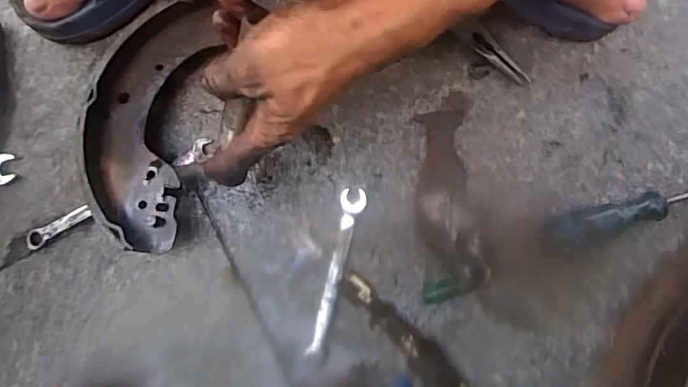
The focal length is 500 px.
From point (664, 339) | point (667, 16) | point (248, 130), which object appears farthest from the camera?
point (667, 16)

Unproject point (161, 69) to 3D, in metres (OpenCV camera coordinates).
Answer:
(-0.143, -0.100, 0.406)

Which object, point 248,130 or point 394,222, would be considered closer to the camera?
point 248,130

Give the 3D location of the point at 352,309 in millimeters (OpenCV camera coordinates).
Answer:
(8, 86, 381)

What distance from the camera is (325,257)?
39.2 cm

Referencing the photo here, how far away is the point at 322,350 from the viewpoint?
379 millimetres

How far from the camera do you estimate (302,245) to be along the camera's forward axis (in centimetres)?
39.6

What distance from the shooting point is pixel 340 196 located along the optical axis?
0.398 metres

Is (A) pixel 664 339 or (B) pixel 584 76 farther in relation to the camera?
(B) pixel 584 76

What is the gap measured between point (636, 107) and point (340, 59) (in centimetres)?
27.5

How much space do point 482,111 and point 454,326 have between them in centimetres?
17.2

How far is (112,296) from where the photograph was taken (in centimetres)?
40.5

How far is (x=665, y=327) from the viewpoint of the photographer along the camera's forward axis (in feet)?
1.150

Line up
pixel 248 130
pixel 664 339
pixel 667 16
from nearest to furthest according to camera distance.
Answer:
pixel 248 130, pixel 664 339, pixel 667 16

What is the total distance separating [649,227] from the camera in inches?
14.39

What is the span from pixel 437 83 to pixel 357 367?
232 millimetres

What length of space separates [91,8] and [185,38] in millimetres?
82

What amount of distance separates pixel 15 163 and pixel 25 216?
44 millimetres

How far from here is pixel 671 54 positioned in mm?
385

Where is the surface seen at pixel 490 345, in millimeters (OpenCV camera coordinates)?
(110, 112, 368)

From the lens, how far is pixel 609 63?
0.389m

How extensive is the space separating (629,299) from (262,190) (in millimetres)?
296

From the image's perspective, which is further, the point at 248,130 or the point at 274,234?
the point at 274,234
